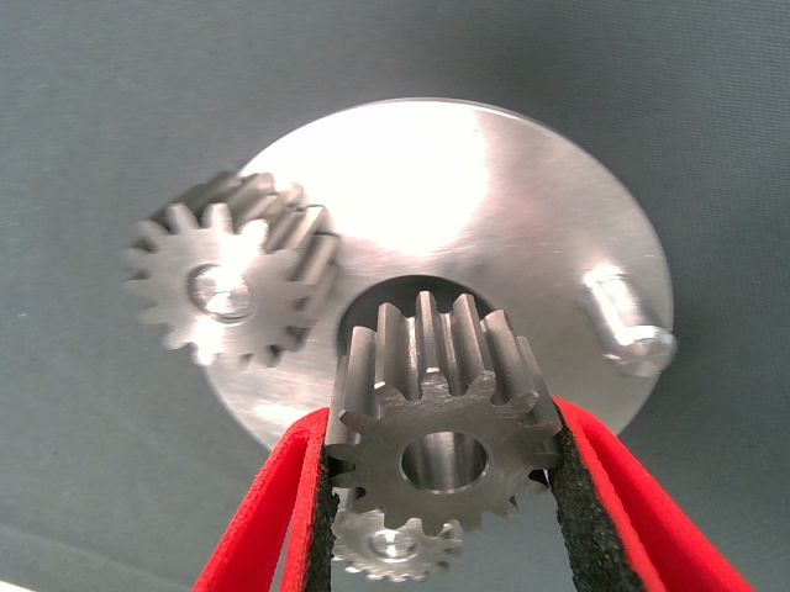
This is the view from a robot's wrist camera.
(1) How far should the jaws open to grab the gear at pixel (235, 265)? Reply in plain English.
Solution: The estimated width of the gear at pixel (235, 265) is 48 millimeters.
